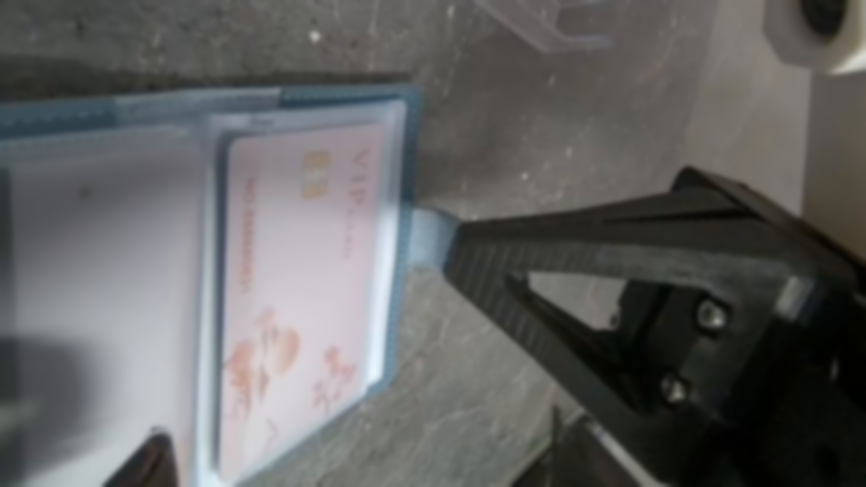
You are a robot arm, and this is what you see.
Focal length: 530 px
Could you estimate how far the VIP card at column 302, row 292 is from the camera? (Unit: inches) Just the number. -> 5.7
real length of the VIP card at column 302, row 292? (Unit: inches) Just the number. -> 3.5
